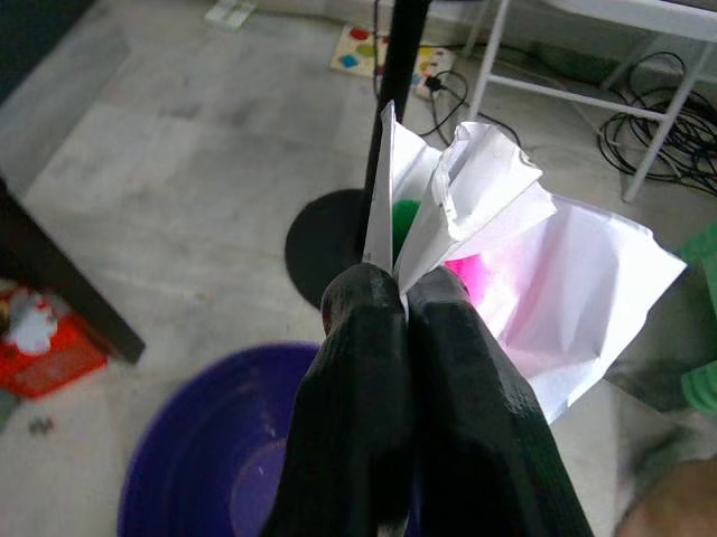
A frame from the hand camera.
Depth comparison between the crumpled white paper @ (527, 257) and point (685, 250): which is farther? Point (685, 250).
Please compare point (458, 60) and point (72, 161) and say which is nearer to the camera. Point (72, 161).
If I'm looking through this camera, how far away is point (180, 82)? Approx. 99.3 centimeters.
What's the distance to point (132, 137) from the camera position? Approx. 91.1 centimeters.
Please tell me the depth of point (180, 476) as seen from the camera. Approx. 46.4 centimeters.
